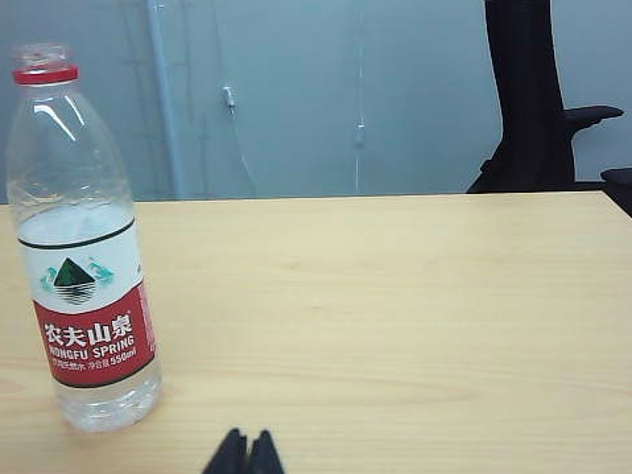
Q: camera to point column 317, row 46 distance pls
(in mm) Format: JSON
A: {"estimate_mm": 1809}
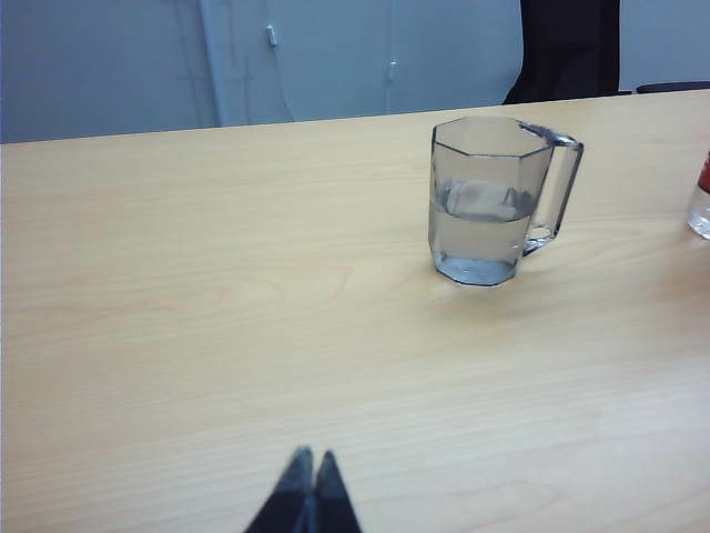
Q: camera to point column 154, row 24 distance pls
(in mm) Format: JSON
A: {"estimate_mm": 1591}
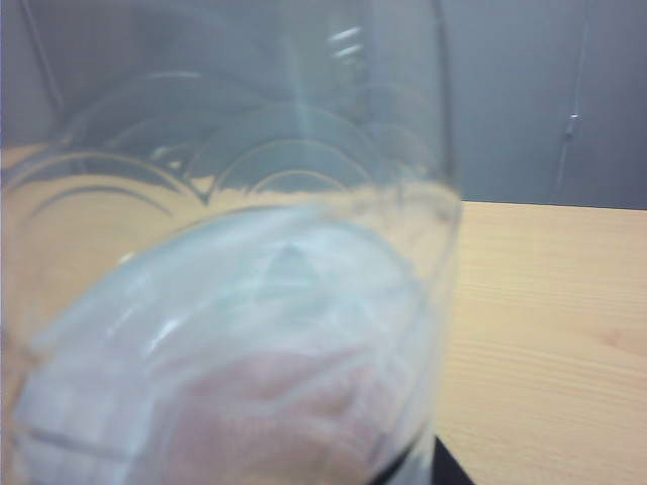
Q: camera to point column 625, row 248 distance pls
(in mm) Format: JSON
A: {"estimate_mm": 348}
